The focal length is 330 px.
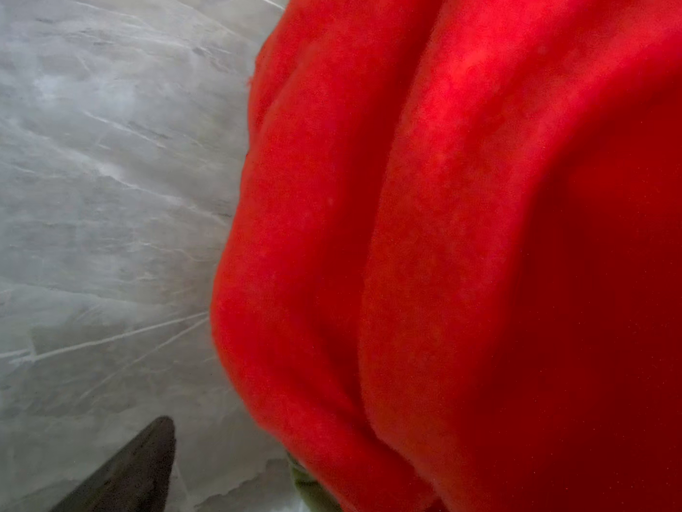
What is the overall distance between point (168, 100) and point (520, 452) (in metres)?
0.254

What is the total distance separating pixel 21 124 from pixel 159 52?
0.318 feet

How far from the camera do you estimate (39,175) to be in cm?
17.6

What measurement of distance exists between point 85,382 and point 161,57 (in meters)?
0.204

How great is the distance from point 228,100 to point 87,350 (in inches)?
6.58

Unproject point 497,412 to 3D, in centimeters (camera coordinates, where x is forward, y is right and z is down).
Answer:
(8.7, 4.1, 3.9)

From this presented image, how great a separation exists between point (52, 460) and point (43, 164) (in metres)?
0.143

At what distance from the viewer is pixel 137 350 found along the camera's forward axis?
0.507 ft

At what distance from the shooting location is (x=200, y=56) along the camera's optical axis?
0.779ft

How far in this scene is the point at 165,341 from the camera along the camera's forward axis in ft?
0.520

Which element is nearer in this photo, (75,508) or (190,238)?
(75,508)

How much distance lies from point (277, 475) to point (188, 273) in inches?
4.04

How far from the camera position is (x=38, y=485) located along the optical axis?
5.06 inches

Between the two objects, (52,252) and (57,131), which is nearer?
(52,252)

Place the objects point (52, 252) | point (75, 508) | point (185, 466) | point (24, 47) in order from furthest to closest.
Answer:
point (24, 47)
point (52, 252)
point (185, 466)
point (75, 508)

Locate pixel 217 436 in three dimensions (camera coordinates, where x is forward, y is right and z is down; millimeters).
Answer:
(148, -57, 77)

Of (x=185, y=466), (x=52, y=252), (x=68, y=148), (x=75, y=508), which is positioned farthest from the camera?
(x=68, y=148)

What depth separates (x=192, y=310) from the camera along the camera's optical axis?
0.546 feet

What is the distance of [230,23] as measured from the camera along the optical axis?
25.8cm

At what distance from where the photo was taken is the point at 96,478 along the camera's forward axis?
69mm

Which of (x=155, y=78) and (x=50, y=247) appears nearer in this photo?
(x=50, y=247)

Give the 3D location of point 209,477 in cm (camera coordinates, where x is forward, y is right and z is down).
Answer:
(14.2, -5.8, 9.0)

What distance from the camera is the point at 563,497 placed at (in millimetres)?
69
